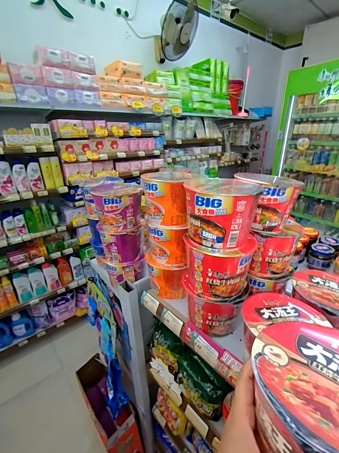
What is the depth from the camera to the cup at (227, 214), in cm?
42.5
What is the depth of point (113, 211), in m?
0.58
